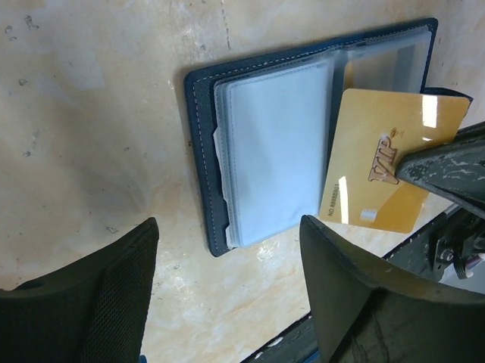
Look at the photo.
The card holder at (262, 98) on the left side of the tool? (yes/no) no
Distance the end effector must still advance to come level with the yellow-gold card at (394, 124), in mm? 42mm
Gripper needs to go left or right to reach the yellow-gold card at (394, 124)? right
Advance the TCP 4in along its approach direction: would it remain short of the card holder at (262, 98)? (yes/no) no
